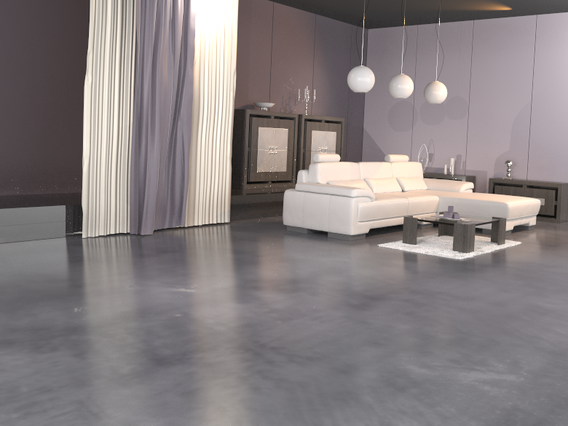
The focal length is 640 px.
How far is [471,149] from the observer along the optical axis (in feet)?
32.9

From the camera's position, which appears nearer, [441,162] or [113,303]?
[113,303]

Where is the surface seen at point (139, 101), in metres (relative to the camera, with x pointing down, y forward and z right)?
(-1.08, 6.27, -1.40)

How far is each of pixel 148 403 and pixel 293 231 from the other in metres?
4.61

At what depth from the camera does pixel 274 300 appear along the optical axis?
407 centimetres

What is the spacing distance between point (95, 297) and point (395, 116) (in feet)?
25.8

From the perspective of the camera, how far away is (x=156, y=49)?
6.27 metres

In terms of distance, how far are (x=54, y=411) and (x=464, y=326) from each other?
7.24 ft

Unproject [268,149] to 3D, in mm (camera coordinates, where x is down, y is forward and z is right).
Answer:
(-884, 8962, -217)

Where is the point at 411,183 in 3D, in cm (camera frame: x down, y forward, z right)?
(-38, 830, 166)

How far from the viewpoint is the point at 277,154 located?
29.9 ft

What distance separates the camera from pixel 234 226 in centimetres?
731

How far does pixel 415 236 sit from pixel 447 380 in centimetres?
363

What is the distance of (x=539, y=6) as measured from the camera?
28.4ft

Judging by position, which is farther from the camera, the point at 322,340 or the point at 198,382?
the point at 322,340

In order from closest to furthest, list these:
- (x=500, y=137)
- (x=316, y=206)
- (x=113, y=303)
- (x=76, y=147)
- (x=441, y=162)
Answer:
(x=113, y=303)
(x=316, y=206)
(x=76, y=147)
(x=500, y=137)
(x=441, y=162)

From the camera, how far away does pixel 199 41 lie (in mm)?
6855

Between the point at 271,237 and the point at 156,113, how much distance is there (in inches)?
66.3

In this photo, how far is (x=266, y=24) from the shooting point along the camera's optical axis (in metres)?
9.24

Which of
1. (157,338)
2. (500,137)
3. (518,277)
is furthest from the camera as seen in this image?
(500,137)

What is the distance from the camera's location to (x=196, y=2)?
6769 mm

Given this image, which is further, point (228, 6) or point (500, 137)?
point (500, 137)

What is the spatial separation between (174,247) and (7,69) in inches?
104
